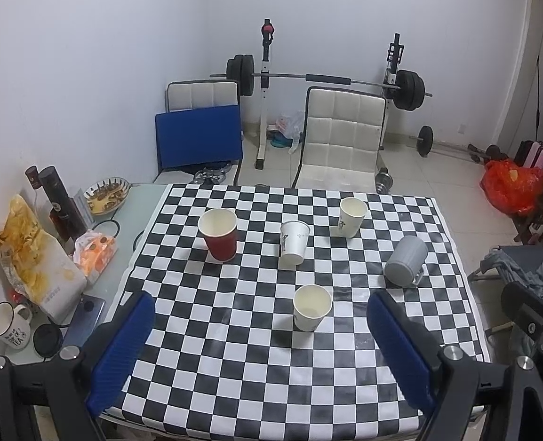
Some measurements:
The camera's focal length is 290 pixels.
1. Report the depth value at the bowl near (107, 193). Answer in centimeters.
85.5 centimeters
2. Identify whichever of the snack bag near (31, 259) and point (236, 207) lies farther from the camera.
Point (236, 207)
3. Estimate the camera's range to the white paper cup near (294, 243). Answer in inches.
26.7 inches
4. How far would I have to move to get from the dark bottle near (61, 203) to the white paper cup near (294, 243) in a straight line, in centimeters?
59.7 centimeters
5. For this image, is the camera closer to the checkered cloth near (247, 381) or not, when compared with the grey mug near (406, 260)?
Yep
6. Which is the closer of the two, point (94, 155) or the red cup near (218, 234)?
The red cup near (218, 234)
